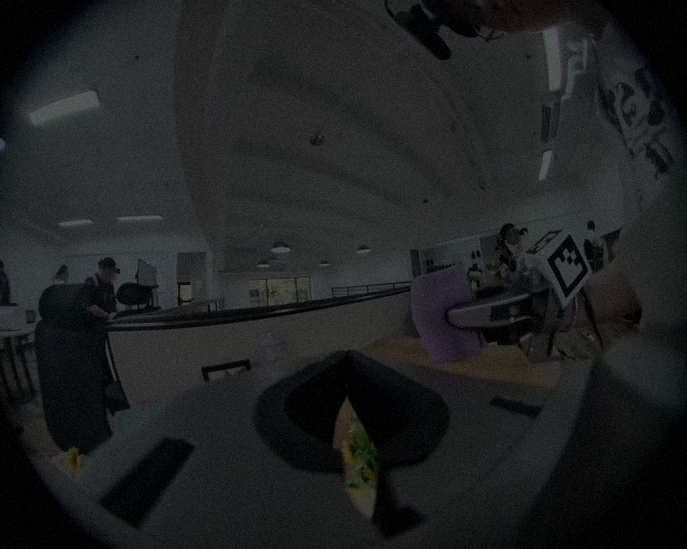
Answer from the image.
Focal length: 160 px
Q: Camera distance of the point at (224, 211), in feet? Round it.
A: 12
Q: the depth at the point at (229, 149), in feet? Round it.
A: 7
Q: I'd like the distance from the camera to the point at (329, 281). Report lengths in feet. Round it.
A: 19
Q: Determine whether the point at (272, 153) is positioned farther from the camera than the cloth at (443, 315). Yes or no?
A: Yes.
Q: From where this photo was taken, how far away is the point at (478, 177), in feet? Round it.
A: 10
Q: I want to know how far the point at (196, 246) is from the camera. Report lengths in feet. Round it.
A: 11
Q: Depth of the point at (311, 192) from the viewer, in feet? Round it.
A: 13
